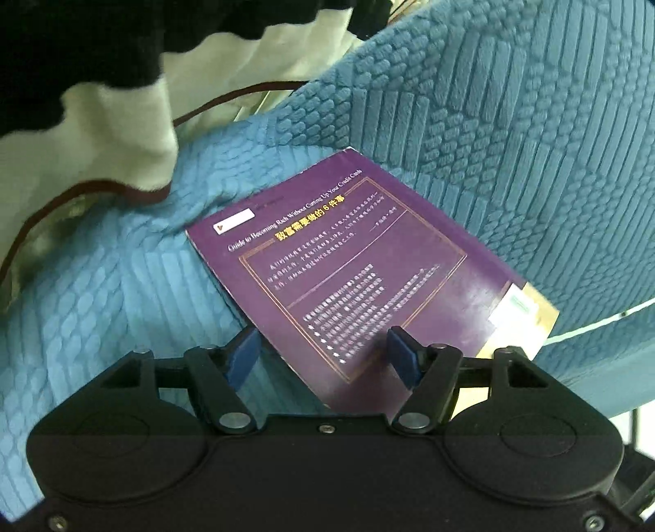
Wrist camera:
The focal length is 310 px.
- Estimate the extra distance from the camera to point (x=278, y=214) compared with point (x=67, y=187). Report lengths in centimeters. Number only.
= 8.8
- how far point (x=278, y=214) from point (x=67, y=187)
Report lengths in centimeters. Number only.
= 12.2
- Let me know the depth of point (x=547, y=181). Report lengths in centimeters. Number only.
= 18.7
